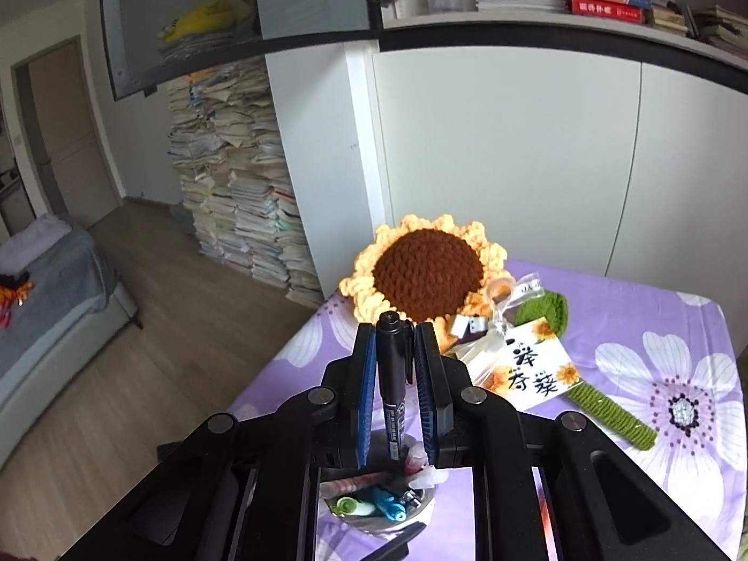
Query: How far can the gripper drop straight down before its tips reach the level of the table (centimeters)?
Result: 20.1 cm
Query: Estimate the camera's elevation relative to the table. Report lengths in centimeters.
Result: 30.3 cm
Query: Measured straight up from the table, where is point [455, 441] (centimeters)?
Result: 22.4 cm
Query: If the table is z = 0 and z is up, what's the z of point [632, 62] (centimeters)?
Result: 30.0 cm
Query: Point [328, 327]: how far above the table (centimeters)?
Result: 0.0 cm
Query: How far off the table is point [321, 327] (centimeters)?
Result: 0.0 cm
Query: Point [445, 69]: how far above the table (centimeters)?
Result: 25.7 cm
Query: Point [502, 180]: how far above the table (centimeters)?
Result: 3.8 cm
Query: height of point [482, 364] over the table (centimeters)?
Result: 5.3 cm
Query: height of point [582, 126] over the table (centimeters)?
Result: 16.8 cm
